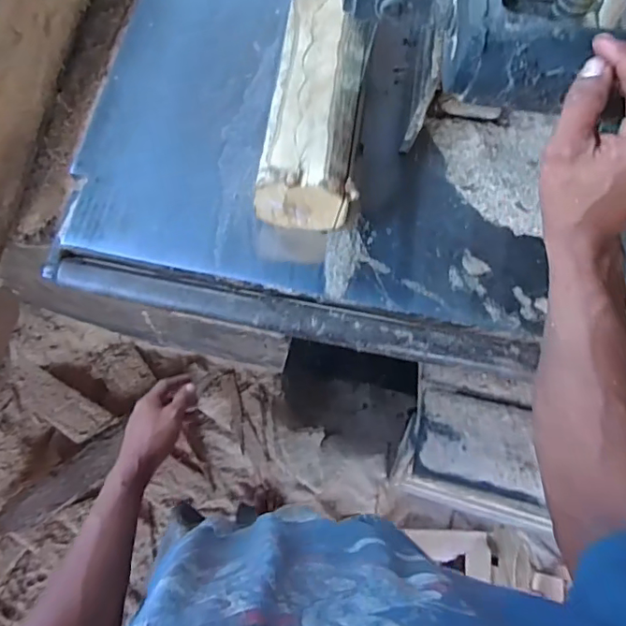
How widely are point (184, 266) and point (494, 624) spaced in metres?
0.59

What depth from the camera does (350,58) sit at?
743 mm

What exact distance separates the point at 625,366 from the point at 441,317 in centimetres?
37.1

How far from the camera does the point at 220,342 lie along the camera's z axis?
124.0 centimetres

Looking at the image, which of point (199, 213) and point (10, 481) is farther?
point (10, 481)

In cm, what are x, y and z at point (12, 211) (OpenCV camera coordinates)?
(-48.3, -16.2, 78.4)

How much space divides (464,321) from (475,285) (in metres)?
0.06

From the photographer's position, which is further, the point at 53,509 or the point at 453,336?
the point at 53,509

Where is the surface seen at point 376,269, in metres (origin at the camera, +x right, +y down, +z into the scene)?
(0.091, -0.067, 0.771)

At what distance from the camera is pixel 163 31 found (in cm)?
85.2

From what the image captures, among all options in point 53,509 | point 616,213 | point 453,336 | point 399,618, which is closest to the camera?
point 399,618

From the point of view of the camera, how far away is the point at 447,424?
94.1 cm

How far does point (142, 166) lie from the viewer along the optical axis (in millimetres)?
783

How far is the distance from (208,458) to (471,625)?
1191mm

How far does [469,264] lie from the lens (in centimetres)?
79.0

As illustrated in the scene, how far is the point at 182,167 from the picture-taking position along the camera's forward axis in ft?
2.59

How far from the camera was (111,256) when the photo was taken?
0.75m

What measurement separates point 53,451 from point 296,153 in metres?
1.10

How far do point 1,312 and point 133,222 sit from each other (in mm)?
703

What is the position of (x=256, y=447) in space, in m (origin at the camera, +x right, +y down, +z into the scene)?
(-0.152, 0.347, 1.410)

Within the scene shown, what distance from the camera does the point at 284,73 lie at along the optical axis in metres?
0.73

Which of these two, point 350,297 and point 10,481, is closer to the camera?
point 350,297

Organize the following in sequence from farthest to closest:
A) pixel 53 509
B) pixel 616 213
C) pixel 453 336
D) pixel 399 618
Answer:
pixel 53 509 → pixel 453 336 → pixel 616 213 → pixel 399 618
